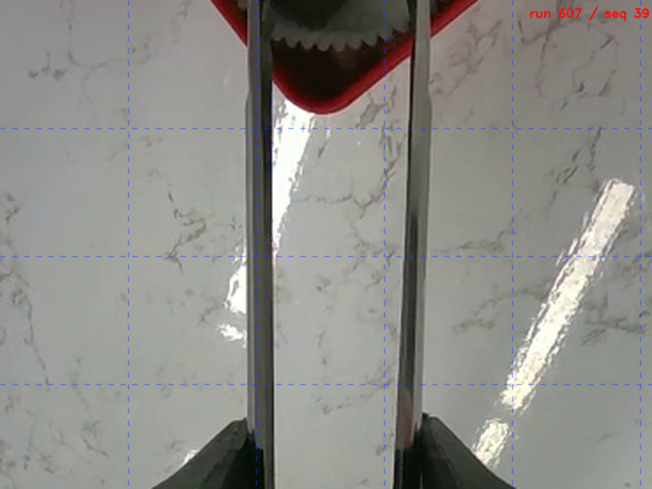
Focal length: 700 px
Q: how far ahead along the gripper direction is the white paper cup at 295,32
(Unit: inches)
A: 3.8 inches.
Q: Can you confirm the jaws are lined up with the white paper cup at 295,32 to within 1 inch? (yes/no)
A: No.
